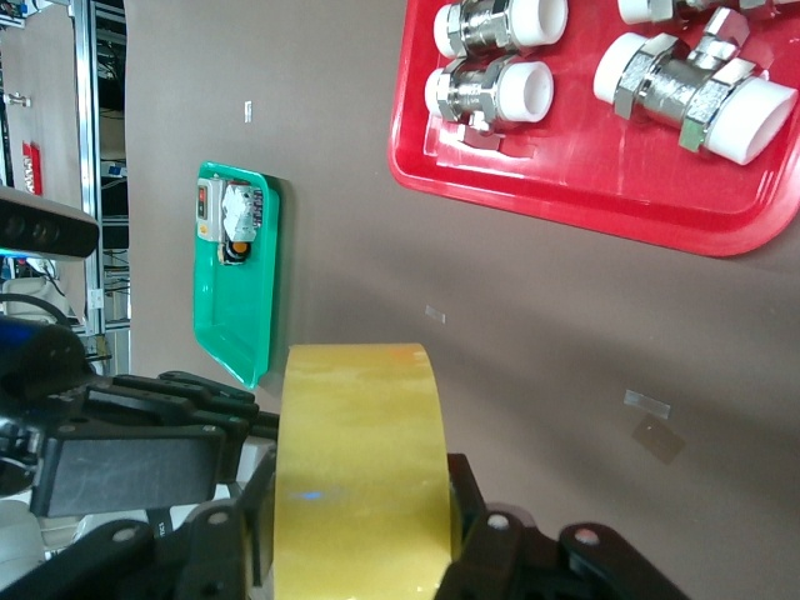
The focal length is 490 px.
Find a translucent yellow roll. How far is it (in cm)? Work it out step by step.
Location: (363, 486)
Edges: (278, 472), (446, 472)
Size in the image = 446 - 278 = 168 px
Physical size ≈ 4.6 cm
Distance = focal length × physical size / size in the image = 490 × 4.6 / 168 = 13.4 cm
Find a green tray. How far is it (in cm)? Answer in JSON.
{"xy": [231, 294], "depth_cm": 83.8}
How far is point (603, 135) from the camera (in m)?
0.344
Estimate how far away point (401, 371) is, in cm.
15.6
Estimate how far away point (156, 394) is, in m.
0.214
